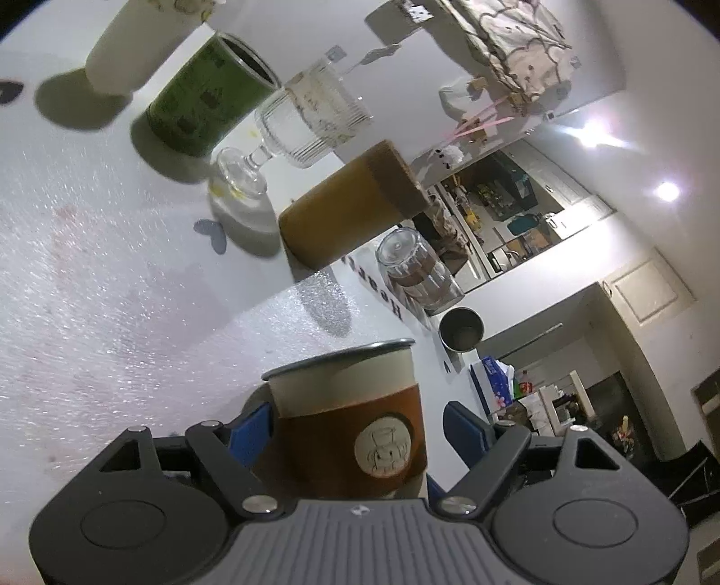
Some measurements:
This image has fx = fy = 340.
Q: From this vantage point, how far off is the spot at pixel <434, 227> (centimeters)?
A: 139.8 cm
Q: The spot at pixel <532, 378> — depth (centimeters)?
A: 214.7 cm
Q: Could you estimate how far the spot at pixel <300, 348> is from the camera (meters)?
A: 0.234 m
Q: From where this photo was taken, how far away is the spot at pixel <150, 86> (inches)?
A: 7.6 in
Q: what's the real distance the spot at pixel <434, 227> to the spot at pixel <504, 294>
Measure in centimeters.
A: 92.8 cm
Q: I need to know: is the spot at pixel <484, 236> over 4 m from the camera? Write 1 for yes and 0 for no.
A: 0
